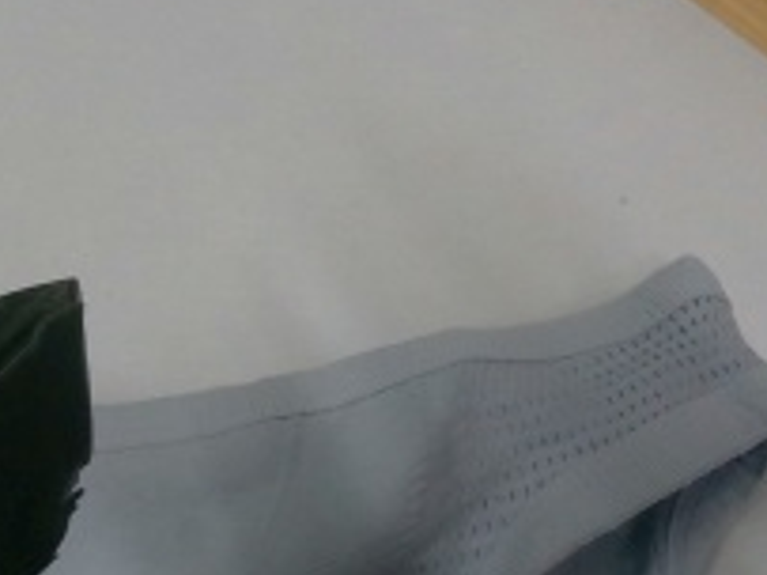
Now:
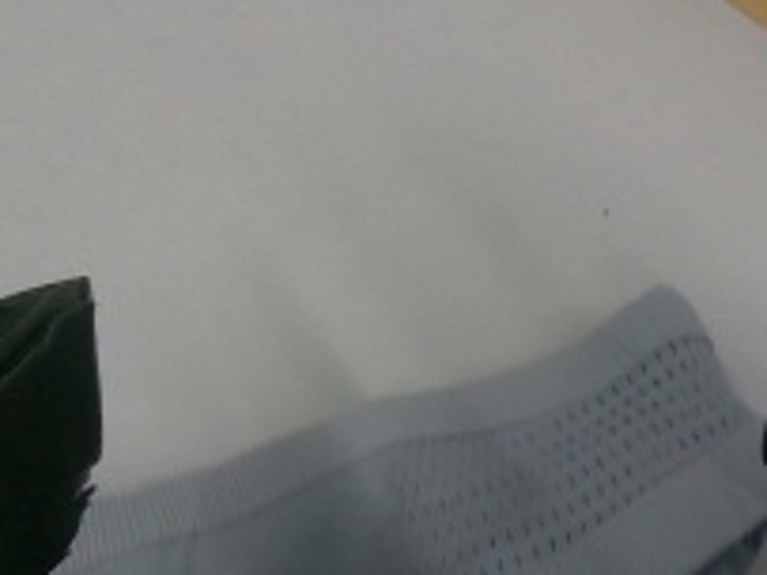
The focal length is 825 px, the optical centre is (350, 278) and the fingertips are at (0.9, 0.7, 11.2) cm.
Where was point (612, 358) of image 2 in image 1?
[645, 310]
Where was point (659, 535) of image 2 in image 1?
[683, 446]
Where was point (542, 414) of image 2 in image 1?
[582, 353]
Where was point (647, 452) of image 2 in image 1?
[673, 381]
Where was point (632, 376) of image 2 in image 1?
[662, 324]
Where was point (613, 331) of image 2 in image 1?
[647, 289]
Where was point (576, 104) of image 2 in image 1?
[597, 110]
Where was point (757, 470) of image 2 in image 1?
[764, 399]
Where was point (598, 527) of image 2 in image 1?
[630, 434]
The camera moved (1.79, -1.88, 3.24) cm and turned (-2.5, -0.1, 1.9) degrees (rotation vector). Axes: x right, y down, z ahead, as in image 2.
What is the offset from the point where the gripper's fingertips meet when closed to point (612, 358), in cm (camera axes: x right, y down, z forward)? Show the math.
In image 1: (645, 310)
Lens distortion: small
With the camera's turn undone = (645, 310) rotated by (2.5, 0.1, -1.9) degrees = (647, 264)
Shift in y = 264 - 358 = -94 px
Pixels from centre = 264 - 278 = -14 px
Depth = (focal length × move down - pixels from centre × move ahead) / shift = (825 × (-1.88) - (-14) × 3.24) / (-94) = (-1551 - (-45.36)) / (-94) = -1505.64 / (-94) = 16.0 cm
Right of the camera = (x - centre x) × depth / focal length = (612 - 350) × 16.0 / 825 = 5.1 cm
Down from the camera = (y - centre y) × depth / focal length = (358 - 278) × 16.0 / 825 = 1.6 cm
Offset = (right, down, depth) - fingertips = (5.1, 1.6, 16.0) - (0.9, 0.7, 11.2) = (4.2, 0.9, 4.8) cm
Would the fingertips close on that exact spot? no
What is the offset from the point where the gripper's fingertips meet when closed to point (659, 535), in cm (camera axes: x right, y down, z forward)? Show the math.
In image 1: (683, 446)
Lens distortion: small
With the camera's turn undone = (683, 446) rotated by (2.5, 0.1, -1.9) degrees = (687, 398)
Shift in y = 398 - 535 = -137 px
Pixels from centre = 398 - 278 = 120 px
Depth = (focal length × move down - pixels from centre × move ahead) / shift = (825 × (-1.88) - 120 × 3.24) / (-137) = (-1551 - 388.8) / (-137) = -1939.8 / (-137) = 14.2 cm
Right of the camera = (x - centre x) × depth / focal length = (659 - 350) × 14.2 / 825 = 5.3 cm
Down from the camera = (y - centre y) × depth / focal length = (535 - 278) × 14.2 / 825 = 4.4 cm
Offset = (right, down, depth) - fingertips = (5.3, 4.4, 14.2) - (0.9, 0.7, 11.2) = (4.4, 3.7, 3.0) cm
Would the fingertips close on that exact spot? no
